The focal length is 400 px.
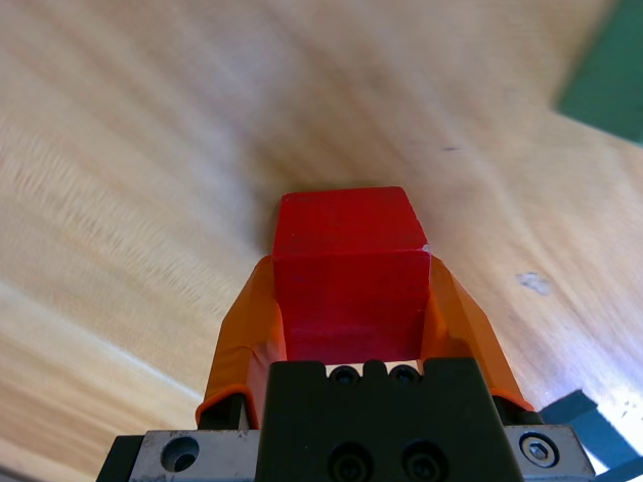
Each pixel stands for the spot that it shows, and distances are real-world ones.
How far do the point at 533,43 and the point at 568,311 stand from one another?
0.371 ft

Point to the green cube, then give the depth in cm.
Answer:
(614, 82), 12.5 cm

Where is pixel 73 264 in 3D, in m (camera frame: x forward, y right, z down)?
(0.149, -0.092, 0.009)

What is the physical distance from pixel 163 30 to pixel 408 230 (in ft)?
0.29

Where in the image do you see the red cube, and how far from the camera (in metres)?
(349, 270), 0.106 metres

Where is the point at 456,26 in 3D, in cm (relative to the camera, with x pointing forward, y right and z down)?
(11.5, 3.9, -6.2)

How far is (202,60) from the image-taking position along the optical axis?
0.12 m

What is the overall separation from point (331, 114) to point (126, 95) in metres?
0.06

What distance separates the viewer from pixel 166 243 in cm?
14.6

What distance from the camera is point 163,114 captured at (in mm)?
124

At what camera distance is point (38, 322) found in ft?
0.53

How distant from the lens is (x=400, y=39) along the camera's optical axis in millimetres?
117

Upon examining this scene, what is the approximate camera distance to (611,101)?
0.419 ft

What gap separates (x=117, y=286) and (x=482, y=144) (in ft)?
0.47

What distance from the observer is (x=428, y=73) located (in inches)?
4.78

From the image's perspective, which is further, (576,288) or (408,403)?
(576,288)

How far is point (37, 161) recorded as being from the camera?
129 millimetres

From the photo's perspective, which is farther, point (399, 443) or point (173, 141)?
point (173, 141)

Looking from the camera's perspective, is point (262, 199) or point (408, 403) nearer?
point (408, 403)
